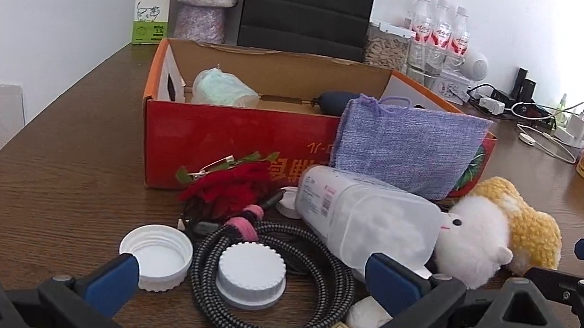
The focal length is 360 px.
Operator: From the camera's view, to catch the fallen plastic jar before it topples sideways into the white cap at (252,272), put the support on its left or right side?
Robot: Left
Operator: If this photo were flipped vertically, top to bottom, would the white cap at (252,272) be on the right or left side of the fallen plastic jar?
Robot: Left
